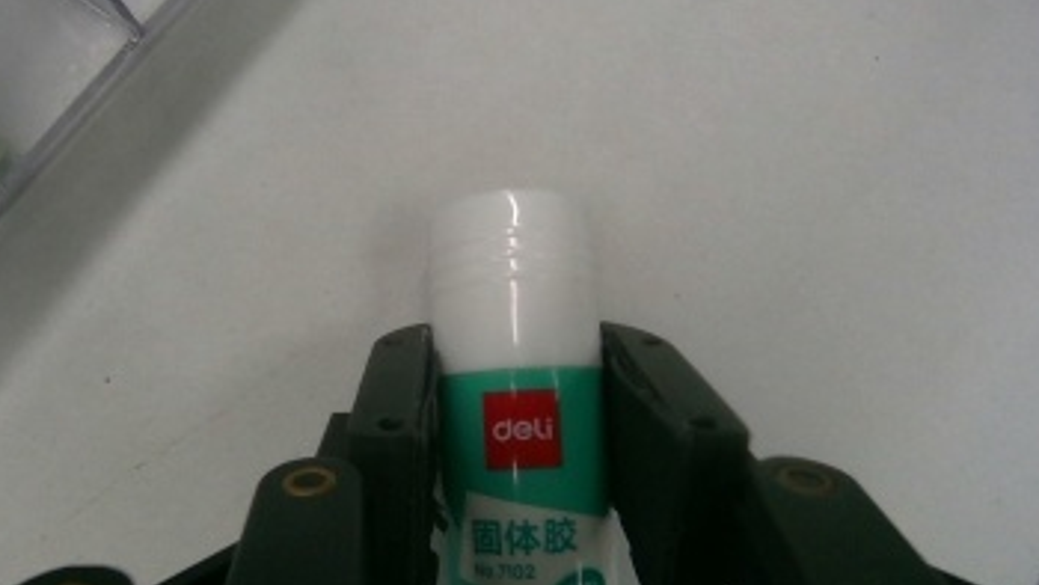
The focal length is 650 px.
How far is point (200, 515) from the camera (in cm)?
10.9
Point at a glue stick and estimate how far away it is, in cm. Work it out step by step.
Position in the image: (532, 580)
Endpoints: (446, 451), (600, 440)
Size in pixels = √((600 - 446)² + (451 - 440)²) = 154 px
Real size ≈ 1.9 cm
Depth = focal length · real size / size in pixels = 650 · 1.9 / 154 = 8.0 cm
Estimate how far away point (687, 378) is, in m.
0.078
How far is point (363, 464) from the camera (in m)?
0.071
